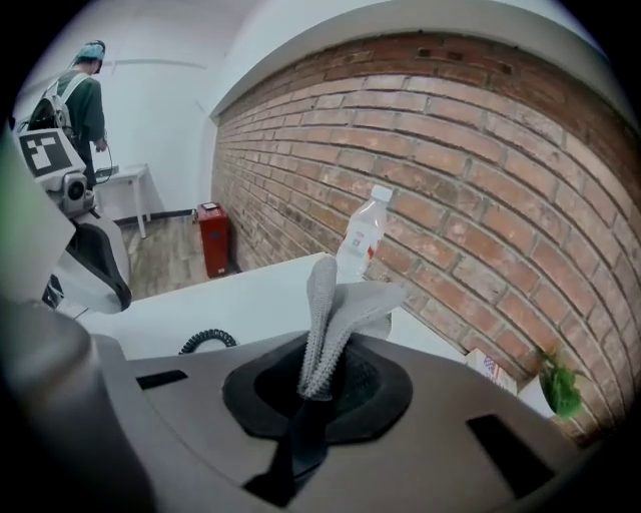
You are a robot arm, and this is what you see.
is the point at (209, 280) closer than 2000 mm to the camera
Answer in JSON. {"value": true}
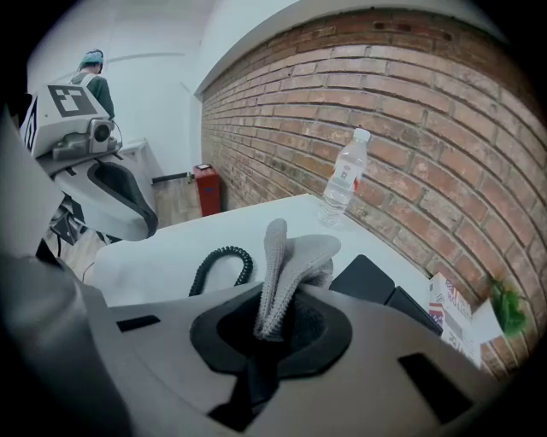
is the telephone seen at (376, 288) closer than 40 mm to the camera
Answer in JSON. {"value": false}
